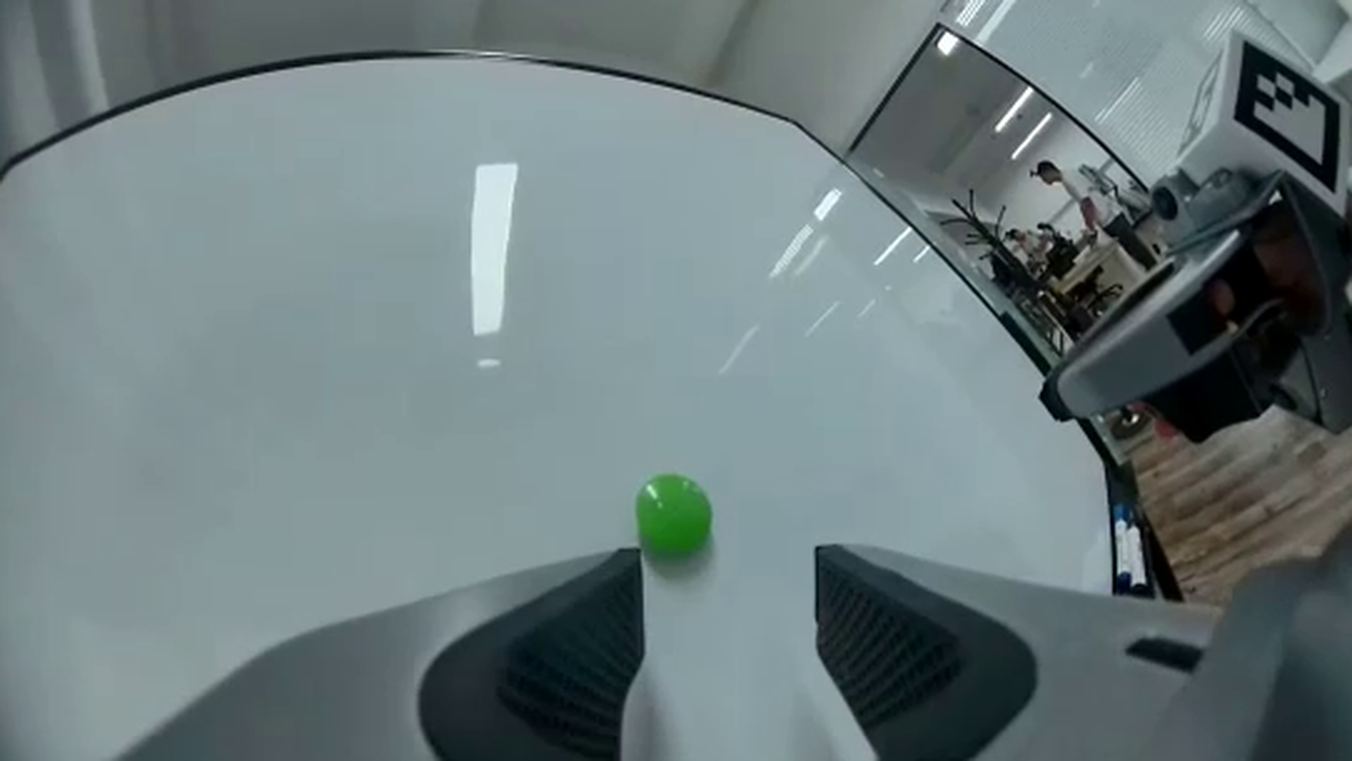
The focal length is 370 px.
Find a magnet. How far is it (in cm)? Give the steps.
Position in the image: (674, 517)
Edges: (674, 475), (674, 560)
Size in the image = 560 - 475 = 85 px
Actual size: about 3.2 cm
Distance from the camera = focal length * actual size / size in the image = 370 * 3.2 / 85 = 13.9 cm
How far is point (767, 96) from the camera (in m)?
2.197
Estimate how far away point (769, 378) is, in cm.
21.4
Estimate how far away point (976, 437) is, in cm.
28.7
